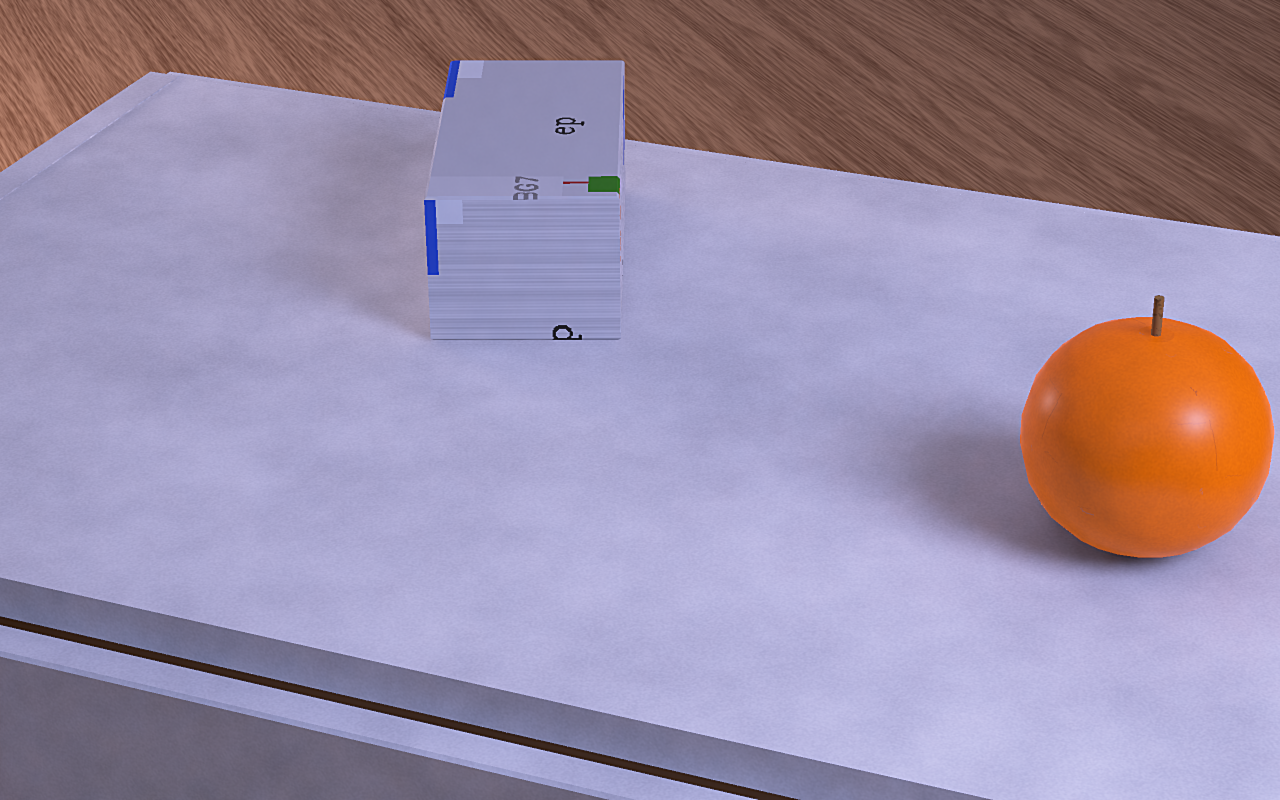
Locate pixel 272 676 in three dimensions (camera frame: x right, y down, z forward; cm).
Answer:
(-9.0, 6.8, 65.5)

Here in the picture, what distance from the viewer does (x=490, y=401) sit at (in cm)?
75.5

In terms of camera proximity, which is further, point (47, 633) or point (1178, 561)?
point (47, 633)

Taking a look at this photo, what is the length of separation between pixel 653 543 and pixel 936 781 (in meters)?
0.12

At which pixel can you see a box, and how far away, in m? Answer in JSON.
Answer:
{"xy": [528, 202], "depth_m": 0.766}

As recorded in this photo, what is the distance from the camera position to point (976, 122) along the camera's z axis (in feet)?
6.25

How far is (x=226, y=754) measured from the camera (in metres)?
0.66

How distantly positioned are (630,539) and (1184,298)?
21.7cm

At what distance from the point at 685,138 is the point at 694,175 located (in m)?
1.00

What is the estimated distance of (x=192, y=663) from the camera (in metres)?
0.85

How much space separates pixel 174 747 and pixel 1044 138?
1.31m

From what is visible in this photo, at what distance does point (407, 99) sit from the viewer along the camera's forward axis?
6.400 feet

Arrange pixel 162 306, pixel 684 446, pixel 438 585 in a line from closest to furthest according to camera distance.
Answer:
pixel 438 585
pixel 684 446
pixel 162 306

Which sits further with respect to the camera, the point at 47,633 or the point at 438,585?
the point at 47,633

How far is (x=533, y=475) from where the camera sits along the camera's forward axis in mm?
718

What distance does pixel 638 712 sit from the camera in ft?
2.04

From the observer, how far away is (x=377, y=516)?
70.0 cm

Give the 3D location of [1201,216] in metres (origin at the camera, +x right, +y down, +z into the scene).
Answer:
(0.370, -0.121, 1.763)
